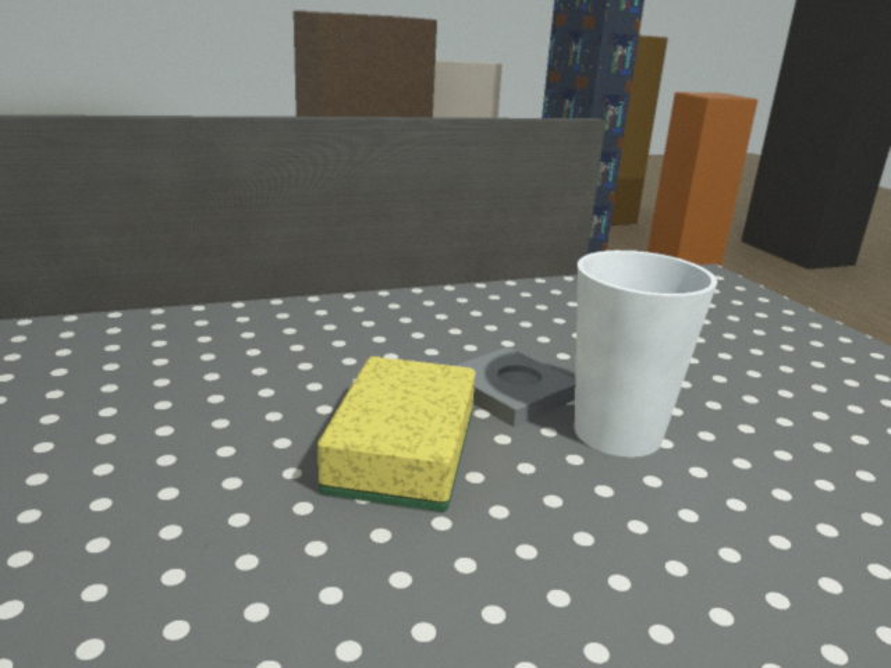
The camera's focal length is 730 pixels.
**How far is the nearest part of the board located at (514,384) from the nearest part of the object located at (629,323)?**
1.7cm

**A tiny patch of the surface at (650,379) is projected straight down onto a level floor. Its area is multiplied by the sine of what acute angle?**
6°

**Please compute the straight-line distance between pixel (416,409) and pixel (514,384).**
11.5cm

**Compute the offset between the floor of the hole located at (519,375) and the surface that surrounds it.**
0.5cm

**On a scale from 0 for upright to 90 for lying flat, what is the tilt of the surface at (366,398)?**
90°

